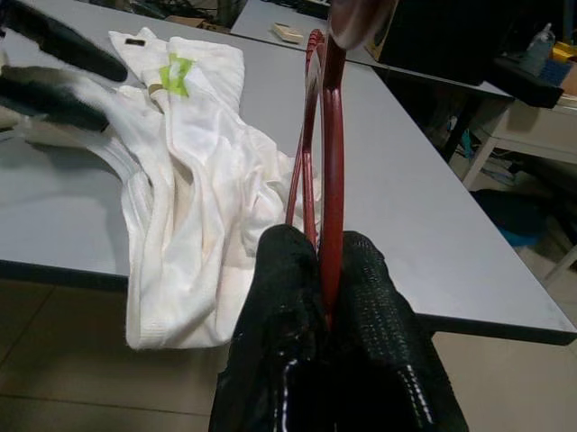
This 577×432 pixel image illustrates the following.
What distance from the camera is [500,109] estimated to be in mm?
918

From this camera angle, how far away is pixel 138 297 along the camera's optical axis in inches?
7.79

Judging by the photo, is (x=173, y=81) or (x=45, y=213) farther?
(x=173, y=81)

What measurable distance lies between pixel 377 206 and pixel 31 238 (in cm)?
27.4

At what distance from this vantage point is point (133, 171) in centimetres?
29.0

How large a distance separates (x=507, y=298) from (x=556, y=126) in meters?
0.872

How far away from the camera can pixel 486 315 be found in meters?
0.260

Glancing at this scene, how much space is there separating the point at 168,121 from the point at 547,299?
0.358 m

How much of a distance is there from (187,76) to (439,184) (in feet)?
1.036

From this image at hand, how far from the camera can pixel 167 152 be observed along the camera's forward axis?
298 millimetres

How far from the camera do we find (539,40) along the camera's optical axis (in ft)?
2.974

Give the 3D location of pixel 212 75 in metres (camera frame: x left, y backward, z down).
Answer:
(0.095, -0.473, -0.182)

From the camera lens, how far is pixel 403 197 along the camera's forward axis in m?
0.372

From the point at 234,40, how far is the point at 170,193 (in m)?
0.597

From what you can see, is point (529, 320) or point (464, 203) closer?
point (529, 320)

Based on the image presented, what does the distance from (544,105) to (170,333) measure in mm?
985

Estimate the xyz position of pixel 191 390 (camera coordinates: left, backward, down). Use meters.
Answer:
(0.225, -0.877, 0.420)

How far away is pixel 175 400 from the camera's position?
853mm

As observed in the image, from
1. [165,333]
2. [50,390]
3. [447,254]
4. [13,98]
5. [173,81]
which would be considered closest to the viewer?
[165,333]

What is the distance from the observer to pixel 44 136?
0.295 metres

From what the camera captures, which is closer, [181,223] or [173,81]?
[181,223]

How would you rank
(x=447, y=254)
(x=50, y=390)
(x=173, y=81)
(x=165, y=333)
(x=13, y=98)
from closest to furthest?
(x=165, y=333) → (x=13, y=98) → (x=447, y=254) → (x=173, y=81) → (x=50, y=390)

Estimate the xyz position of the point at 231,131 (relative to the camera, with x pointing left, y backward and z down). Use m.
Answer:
(0.050, -0.333, -0.076)
